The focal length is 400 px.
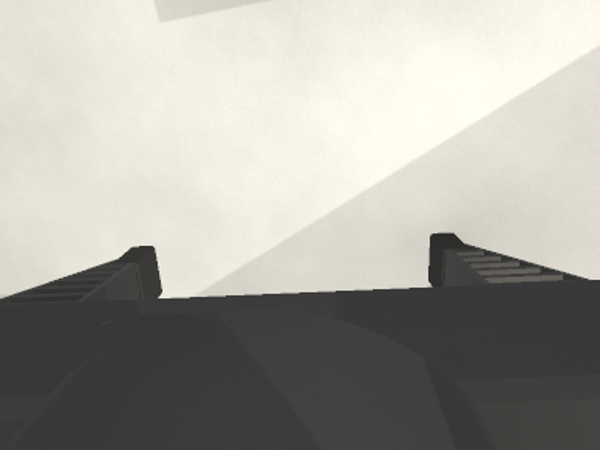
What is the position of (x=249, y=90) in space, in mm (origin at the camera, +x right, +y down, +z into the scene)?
(-17, -48, 143)

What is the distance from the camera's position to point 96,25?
0.146 metres

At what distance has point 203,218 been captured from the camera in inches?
6.63

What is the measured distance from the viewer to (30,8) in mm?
150

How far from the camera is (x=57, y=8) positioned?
0.147m

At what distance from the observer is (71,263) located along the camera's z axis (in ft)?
0.637

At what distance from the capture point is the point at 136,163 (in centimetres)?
16.5

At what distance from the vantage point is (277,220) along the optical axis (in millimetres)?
161

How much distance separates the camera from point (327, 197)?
152 mm

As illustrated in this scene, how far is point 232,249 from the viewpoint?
0.171m
